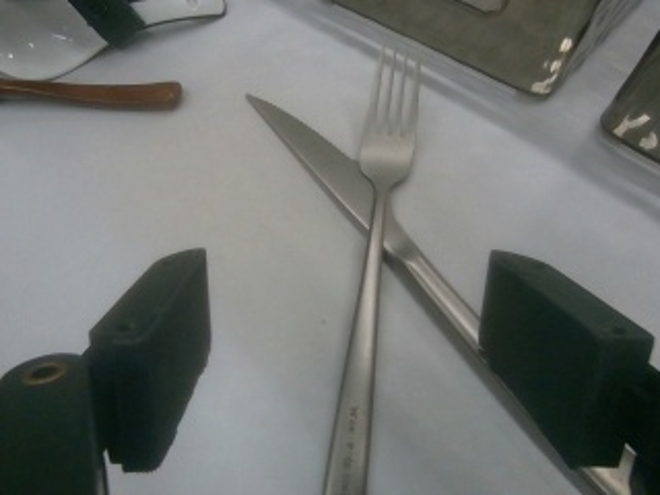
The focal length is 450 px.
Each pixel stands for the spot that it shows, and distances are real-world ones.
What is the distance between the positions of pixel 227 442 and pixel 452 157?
0.498 feet

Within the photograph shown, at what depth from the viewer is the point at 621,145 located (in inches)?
8.22

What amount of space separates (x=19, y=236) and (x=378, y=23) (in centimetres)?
21.5

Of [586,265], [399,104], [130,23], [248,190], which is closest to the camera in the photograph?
[586,265]

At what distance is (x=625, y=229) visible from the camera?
18.7cm

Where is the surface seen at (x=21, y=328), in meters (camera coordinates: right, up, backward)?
(-0.123, -0.032, -0.170)

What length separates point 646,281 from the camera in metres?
0.176

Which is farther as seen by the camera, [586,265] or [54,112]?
[54,112]

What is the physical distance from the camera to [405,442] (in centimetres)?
14.9

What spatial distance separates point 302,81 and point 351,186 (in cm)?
7.6

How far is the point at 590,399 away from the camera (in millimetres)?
71

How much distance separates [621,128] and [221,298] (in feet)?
0.610

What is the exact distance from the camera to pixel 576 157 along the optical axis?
20.6cm

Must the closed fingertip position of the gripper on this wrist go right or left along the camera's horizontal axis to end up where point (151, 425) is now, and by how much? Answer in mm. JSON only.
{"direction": "left", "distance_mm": 30}

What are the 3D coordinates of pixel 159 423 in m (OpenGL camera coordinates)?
(-0.026, -0.027, -0.068)

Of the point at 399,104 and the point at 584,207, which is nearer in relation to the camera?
the point at 584,207

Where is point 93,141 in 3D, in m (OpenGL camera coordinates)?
(-0.119, 0.054, -0.219)

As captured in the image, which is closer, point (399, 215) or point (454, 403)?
point (454, 403)

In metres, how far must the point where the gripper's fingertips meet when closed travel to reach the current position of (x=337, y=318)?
0.062

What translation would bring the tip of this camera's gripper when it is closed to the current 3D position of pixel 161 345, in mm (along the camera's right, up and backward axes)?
(-29, -9, 44)

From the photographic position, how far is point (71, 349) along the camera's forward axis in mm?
166

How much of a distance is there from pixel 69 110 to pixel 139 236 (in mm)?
97

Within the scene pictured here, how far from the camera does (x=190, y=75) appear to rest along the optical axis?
0.242m

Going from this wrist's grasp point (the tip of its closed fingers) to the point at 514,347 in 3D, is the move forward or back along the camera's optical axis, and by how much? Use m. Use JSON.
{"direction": "back", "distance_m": 0.023}

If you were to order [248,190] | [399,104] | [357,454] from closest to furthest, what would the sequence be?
1. [357,454]
2. [248,190]
3. [399,104]

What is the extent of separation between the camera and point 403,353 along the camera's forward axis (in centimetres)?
16.4

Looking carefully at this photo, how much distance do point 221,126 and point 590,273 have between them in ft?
0.575
